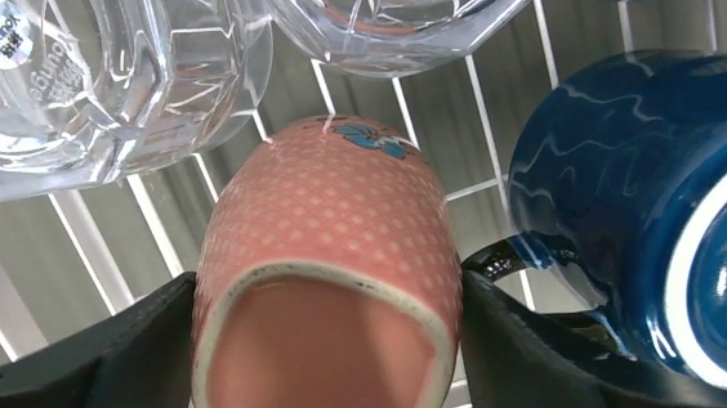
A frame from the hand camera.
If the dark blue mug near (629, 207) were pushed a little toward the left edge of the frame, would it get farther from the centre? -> no
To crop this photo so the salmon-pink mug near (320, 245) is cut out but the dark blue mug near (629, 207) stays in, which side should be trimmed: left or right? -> left
